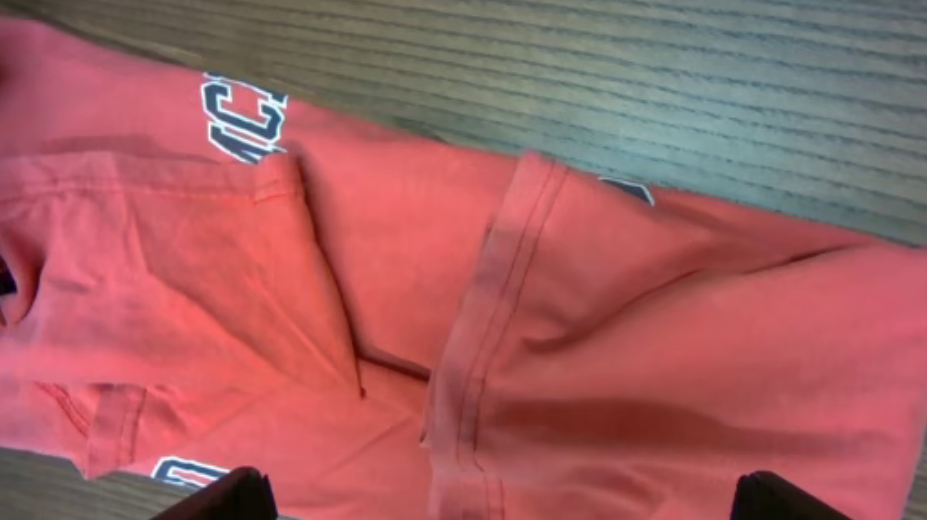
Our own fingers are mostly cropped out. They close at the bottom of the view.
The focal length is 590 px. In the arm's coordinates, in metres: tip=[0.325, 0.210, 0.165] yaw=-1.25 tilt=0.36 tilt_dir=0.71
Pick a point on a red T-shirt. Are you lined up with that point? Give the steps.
Red T-shirt: at (503, 345)
Spot straight below the gripper: (555, 333)
Gap right in the picture: about -0.022 m
Gap up in the picture: about -0.005 m
Picture right, in the arm's axes = (cos(yaw), sin(yaw)) = (cos(-1.25), sin(-1.25)) = (0.315, -0.949)
Picture up, in the arm's axes = (-sin(yaw), cos(yaw)) = (0.949, 0.315)
Move = gap right * picture right + gap up * picture up = -0.022 * (0.315, -0.949) + (-0.005) * (0.949, 0.315) = (-0.012, 0.019) m
Target = tip + move = (0.325, 0.210) + (-0.012, 0.019) = (0.313, 0.229) m
Distance to move = sqrt((-0.012)^2 + 0.019^2) = 0.022 m
Lined up (within 0.02 m)? 0.022 >= 0.02, so no
